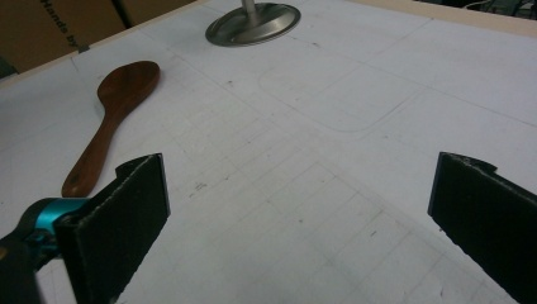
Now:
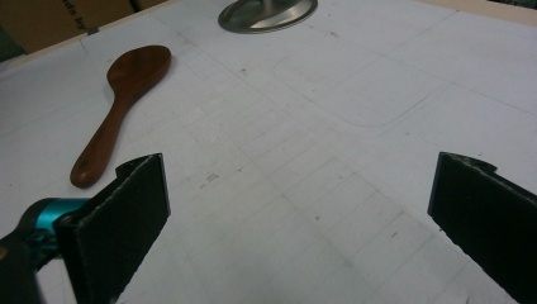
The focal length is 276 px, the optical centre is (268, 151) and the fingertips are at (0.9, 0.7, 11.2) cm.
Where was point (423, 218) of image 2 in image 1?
[401, 217]
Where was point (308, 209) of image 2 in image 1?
[292, 213]
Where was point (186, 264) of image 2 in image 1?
[176, 270]
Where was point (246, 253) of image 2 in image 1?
[233, 258]
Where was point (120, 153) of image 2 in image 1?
[111, 167]
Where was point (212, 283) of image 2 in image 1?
[201, 287]
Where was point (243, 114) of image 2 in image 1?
[230, 124]
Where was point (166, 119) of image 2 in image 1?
[155, 132]
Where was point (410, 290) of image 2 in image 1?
[389, 285]
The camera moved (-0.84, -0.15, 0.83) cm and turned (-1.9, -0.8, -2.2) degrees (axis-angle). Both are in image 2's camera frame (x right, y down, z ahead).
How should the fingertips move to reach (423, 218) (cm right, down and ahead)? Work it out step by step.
Match in image 1: (401, 217)
Lens distortion: small
Without the rotation = (401, 217) rotated by (1.9, 0.8, 2.2) degrees = (402, 213)
Disparity in x = 402 − 423 = -21 px
Pixels from centre = 402 − 268 = 134 px
Depth = (focal length × move right − pixels from centre × move ahead) ÷ disparity = (276 × (-0.84) − 134 × 0.83) ÷ (-21) = (-231.84 − 111.22) ÷ (-21) = -343.06 ÷ (-21) = 16.3 cm
Right of the camera = (x − centre x) × depth ÷ focal length = (423 − 268) × 16.3 ÷ 276 = 9.2 cm
Down from the camera = (y − centre y) × depth ÷ focal length = (218 − 151) × 16.3 ÷ 276 = 4.0 cm
Offset = (right, down, depth) − fingertips = (9.2, 4.0, 16.3) − (0.9, 0.7, 11.2) = (8.3, 3.3, 5.1) cm
Would closing now pinch that exact spot? no
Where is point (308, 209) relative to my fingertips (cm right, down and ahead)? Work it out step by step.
Match in image 1: (292, 213)
Lens distortion: small
Without the rotation = (292, 213) rotated by (1.9, 0.8, 2.2) degrees = (293, 204)
Disparity in x = 293 − 308 = -15 px
Pixels from centre = 293 − 268 = 25 px
Depth = (focal length × move right − pixels from centre × move ahead) ÷ disparity = (276 × (-0.84) − 25 × 0.83) ÷ (-15) = (-231.84 − 20.75) ÷ (-15) = -252.59 ÷ (-15) = 16.8 cm
Right of the camera = (x − centre x) × depth ÷ focal length = (308 − 268) × 16.8 ÷ 276 = 2.4 cm
Down from the camera = (y − centre y) × depth ÷ focal length = (209 − 151) × 16.8 ÷ 276 = 3.5 cm
Offset = (right, down, depth) − fingertips = (2.4, 3.5, 16.8) − (0.9, 0.7, 11.2) = (1.5, 2.8, 5.6) cm
Would closing now pinch that exact spot? no
